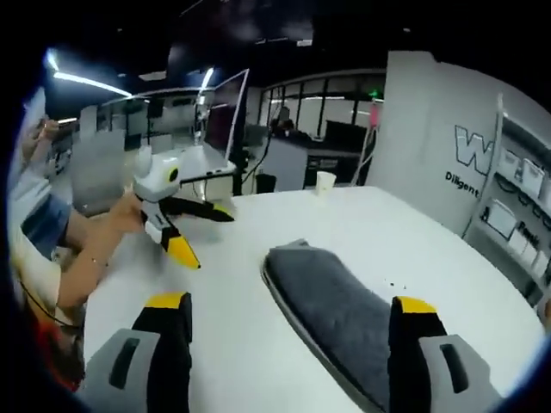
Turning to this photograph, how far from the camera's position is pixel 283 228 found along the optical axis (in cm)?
46.2

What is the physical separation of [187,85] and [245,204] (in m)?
5.519

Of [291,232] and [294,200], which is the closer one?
[291,232]

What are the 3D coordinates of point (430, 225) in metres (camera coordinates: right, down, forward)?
(0.619, 0.049, 0.599)

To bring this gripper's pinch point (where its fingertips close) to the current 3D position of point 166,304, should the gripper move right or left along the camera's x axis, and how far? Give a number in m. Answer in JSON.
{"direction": "left", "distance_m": 0.079}

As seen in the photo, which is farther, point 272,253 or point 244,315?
point 272,253

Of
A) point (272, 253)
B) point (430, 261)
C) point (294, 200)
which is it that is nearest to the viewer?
point (272, 253)

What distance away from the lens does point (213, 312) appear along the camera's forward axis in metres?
0.233

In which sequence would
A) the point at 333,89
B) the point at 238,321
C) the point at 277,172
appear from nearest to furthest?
the point at 238,321 < the point at 277,172 < the point at 333,89

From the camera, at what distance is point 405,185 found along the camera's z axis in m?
2.044

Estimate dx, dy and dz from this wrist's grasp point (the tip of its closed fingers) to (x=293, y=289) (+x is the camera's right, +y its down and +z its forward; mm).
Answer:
(0, 57, 129)

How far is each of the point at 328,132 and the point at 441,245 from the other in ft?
11.318

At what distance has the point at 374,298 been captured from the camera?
0.806ft

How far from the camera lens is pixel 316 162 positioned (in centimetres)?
213.4

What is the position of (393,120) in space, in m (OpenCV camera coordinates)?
(1.465, -1.264, 1.907)

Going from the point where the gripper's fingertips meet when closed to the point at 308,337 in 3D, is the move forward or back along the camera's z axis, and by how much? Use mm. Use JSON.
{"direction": "forward", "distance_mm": 81}

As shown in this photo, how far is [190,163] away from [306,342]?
1.614 feet

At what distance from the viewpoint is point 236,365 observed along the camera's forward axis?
0.550 feet

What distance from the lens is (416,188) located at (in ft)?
6.421

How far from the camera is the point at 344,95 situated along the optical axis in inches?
123.73

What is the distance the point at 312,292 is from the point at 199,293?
18.4cm

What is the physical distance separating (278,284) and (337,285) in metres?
0.095

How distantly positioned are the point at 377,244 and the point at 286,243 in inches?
9.90

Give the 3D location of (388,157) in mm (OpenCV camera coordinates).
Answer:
(1417, -787, 2127)

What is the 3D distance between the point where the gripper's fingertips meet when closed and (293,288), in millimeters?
143

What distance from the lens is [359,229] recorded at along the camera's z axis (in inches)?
19.96
